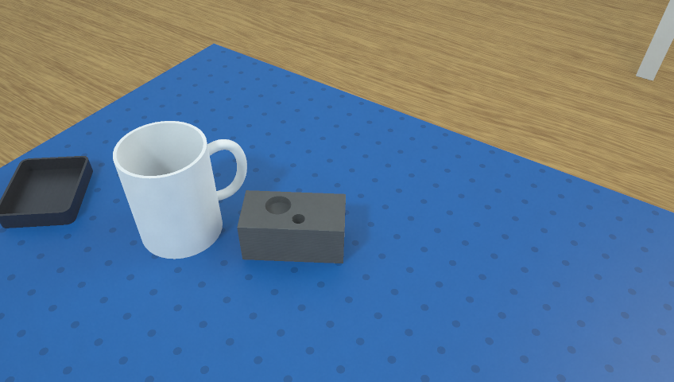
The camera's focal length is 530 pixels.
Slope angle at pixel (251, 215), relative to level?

0 degrees

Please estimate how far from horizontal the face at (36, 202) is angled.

0 degrees

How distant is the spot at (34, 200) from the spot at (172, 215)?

0.20 metres

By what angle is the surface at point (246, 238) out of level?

90 degrees

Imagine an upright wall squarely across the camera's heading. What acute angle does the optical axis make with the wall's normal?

43 degrees

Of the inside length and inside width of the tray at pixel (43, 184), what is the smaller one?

0.07 metres

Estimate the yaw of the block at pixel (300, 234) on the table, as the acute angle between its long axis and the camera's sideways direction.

2 degrees

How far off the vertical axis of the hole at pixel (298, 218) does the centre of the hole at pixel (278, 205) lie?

0.03 metres

